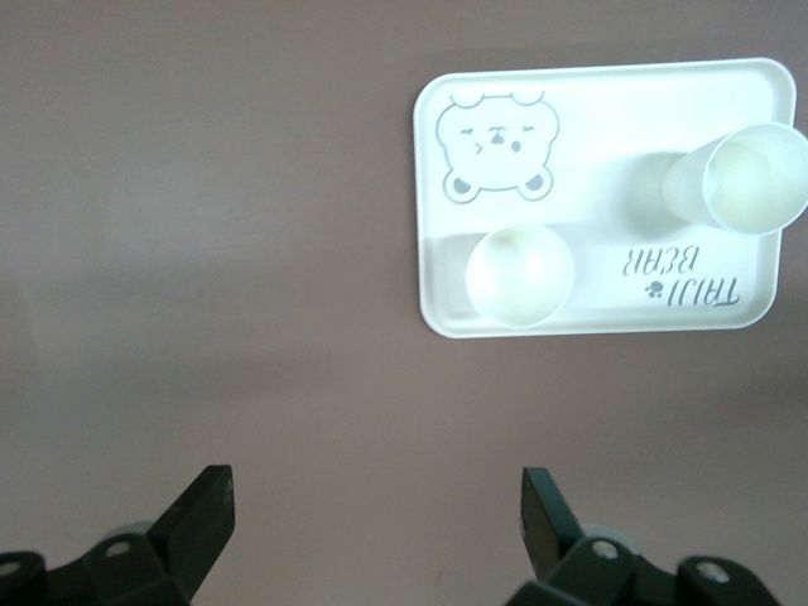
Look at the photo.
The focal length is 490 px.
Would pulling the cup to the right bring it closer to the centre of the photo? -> no
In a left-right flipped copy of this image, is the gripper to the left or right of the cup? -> right
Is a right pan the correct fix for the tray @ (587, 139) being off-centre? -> yes
